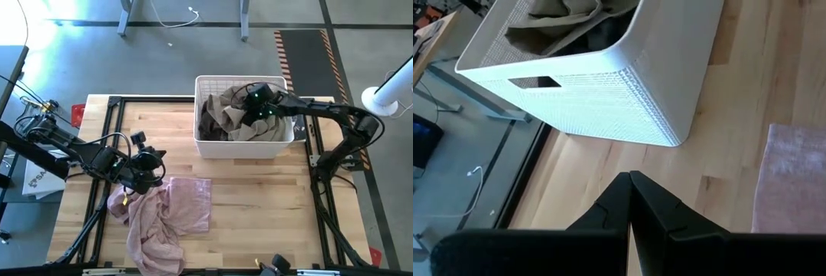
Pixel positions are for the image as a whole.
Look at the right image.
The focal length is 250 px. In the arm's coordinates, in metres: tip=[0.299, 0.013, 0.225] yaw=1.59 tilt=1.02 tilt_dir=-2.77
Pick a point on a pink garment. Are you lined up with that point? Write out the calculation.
Pink garment: at (808, 176)
Spot straight below the gripper: (715, 255)
Error right in the picture ≈ 0.113 m
Error up in the picture ≈ 0.069 m
Picture right, in the arm's axes = (cos(yaw), sin(yaw)) = (cos(1.59), sin(1.59)) = (-0.019, 1.000)
Picture up, in the arm's axes = (-sin(yaw), cos(yaw)) = (-1.000, -0.019)
Move = error right * picture right + error up * picture up = 0.113 * (-0.019, 1.000) + 0.069 * (-1.000, -0.019) = (-0.071, 0.112) m
New position = tip + move = (0.299, 0.013) + (-0.071, 0.112) = (0.228, 0.125) m
Length of the move = sqrt((-0.071)^2 + 0.112^2) = 0.133 m
Lined up (within 0.02 m)? 0.133 >= 0.02, so no
